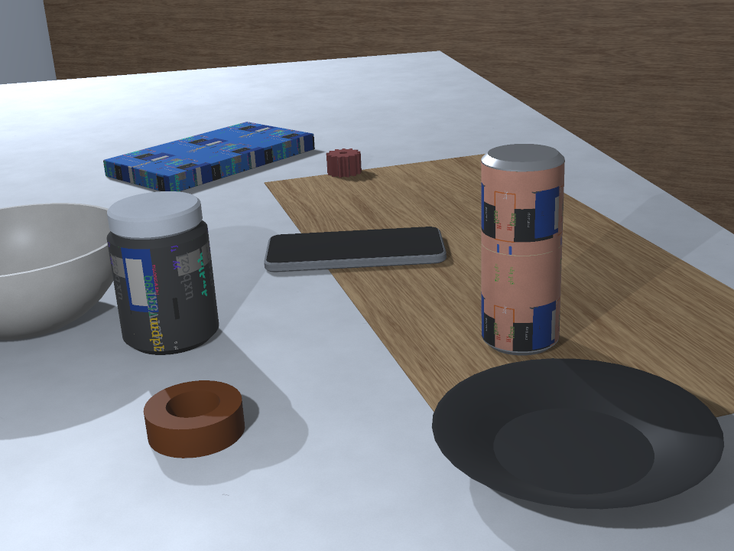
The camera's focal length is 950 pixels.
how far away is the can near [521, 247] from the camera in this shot around 60.8 centimetres
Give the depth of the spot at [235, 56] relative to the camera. around 396.3 centimetres
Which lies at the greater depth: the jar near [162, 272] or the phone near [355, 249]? the phone
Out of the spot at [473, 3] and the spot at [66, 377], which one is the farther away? the spot at [473, 3]
